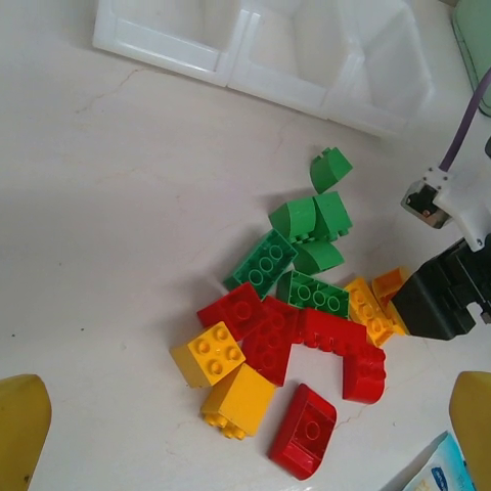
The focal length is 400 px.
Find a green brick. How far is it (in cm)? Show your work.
Position in the image: (330, 166)
Edge pixels: (312, 182), (343, 155)
Span in the image = √((343 - 312)² + (182 - 155)²) = 41 px
True span ≈ 4.0 cm
Distance from the camera = focal length · true span / span in the image = 400 · 4.0 / 41 = 39.0 cm
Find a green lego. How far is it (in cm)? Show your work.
Position in the image: (272, 256)
Edge pixels: (247, 256), (276, 281)
Span in the image = √((276 - 247)² + (281 - 256)²) = 38 px
True span ≈ 3.1 cm
Distance from the camera = focal length · true span / span in the image = 400 · 3.1 / 38 = 32.6 cm
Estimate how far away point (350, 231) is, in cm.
42.0
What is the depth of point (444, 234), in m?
0.50
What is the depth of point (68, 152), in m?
0.31
